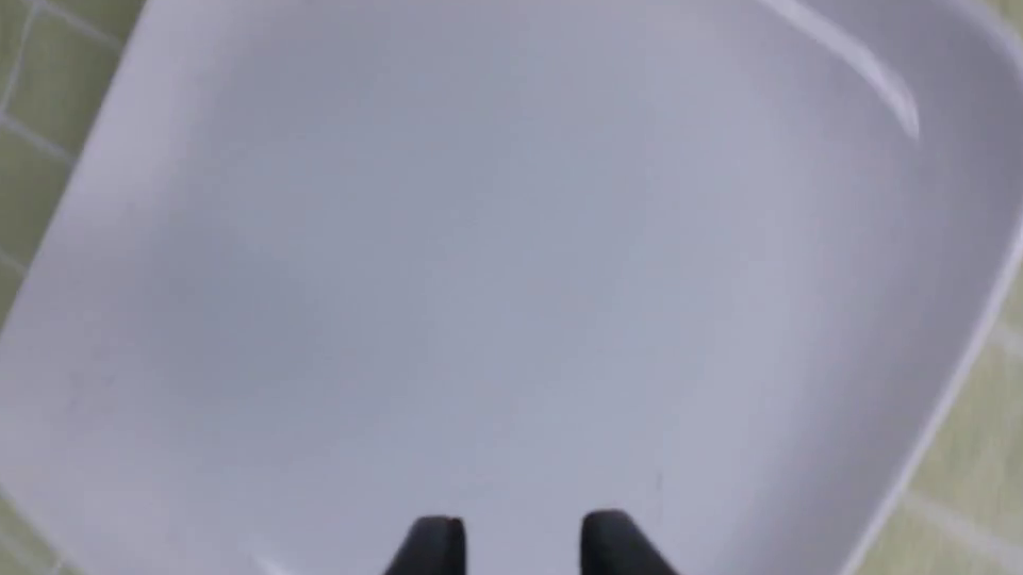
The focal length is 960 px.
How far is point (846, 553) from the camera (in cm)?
22.9
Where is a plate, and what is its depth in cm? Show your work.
Position in the image: (459, 257)
Edges: (7, 320), (985, 320)
Apparent size = 985 - 7 = 978 px
Physical size ≈ 28.2 cm
Depth = focal length × physical size / apparent size = 960 × 28.2 / 978 = 27.7 cm
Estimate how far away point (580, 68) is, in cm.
25.8
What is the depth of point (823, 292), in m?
0.23
